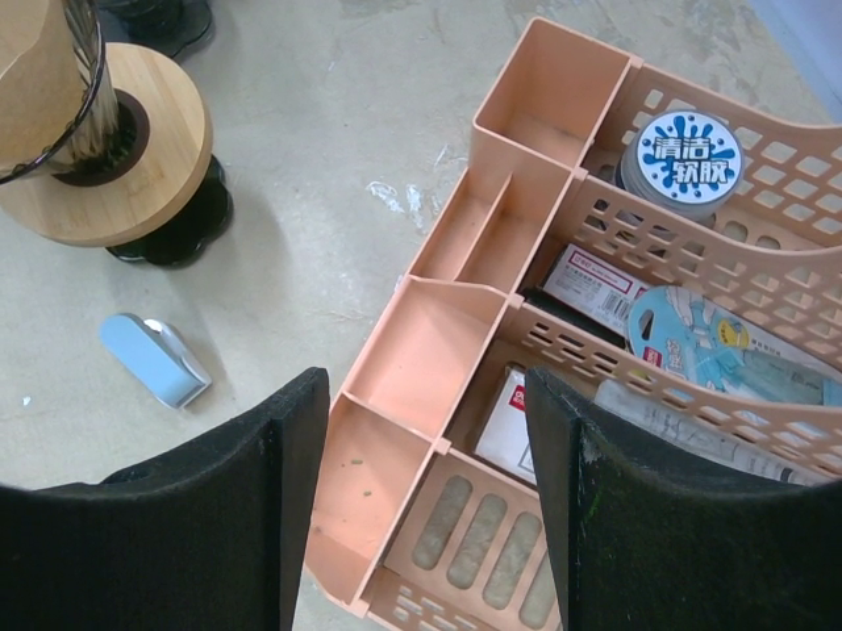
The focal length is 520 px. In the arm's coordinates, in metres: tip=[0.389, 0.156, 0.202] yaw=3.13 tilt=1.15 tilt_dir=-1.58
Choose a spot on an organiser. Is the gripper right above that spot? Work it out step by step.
Organiser: at (428, 542)
Spot straight below the gripper: (429, 417)
Offset right in the image: about -0.001 m
Offset up in the image: about -0.074 m
Image right, in the arm's axes = (cos(yaw), sin(yaw)) = (cos(3.13), sin(3.13)) = (-1.000, 0.012)
Image up, in the arm's axes = (-sin(yaw), cos(yaw)) = (-0.012, -1.000)
Move = offset right * image right + offset up * image up = -0.001 * (-1.000, 0.012) + (-0.074) * (-0.012, -1.000) = (0.002, 0.074) m
Target = tip + move = (0.389, 0.156) + (0.002, 0.074) = (0.391, 0.230) m
Distance to move = sqrt(0.002^2 + 0.074^2) = 0.074 m
Lined up (within 0.02 m)? 0.074 >= 0.02, so no
